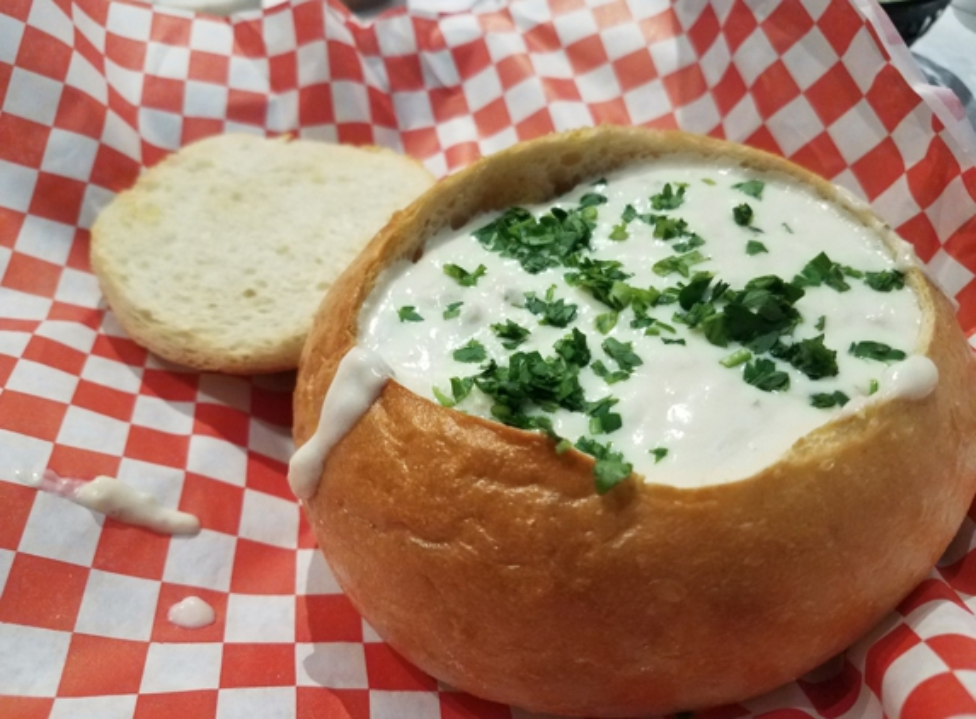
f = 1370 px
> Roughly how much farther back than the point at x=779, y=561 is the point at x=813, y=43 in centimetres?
8.9 cm
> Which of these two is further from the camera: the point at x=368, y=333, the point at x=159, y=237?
the point at x=159, y=237
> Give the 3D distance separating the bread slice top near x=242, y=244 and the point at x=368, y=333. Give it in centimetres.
9.8 cm
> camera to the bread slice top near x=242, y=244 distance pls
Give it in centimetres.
34.6 cm
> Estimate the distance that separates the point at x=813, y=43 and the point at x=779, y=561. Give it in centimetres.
14.2 cm
